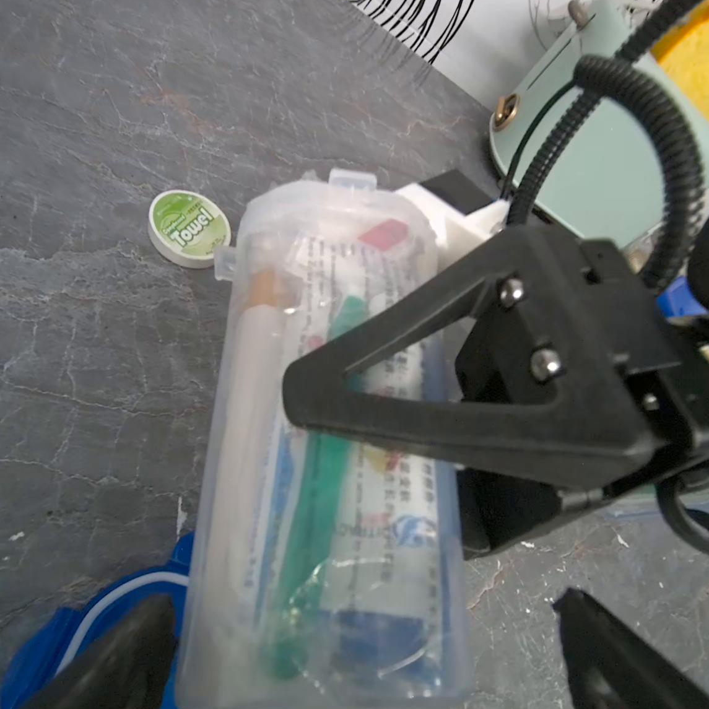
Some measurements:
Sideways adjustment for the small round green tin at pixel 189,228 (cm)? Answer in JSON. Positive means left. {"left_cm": 10.2}
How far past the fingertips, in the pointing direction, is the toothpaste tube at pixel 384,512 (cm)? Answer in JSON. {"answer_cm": 1.0}
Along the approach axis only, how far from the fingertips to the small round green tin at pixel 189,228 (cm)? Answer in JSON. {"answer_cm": 19.2}
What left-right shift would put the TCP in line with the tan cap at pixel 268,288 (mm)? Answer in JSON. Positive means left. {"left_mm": 28}
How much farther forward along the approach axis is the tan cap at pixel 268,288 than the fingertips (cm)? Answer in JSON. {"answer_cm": 5.9}
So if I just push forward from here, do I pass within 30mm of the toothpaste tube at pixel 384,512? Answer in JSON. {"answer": true}
